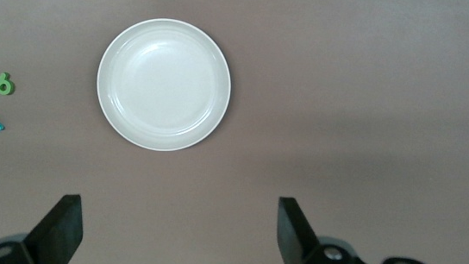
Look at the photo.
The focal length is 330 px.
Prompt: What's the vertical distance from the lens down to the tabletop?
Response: around 0.516 metres

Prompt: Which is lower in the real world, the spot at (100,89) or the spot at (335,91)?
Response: the spot at (335,91)

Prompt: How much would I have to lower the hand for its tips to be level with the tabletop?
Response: around 0.361 metres

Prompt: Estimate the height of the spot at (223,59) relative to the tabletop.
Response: around 0.025 metres

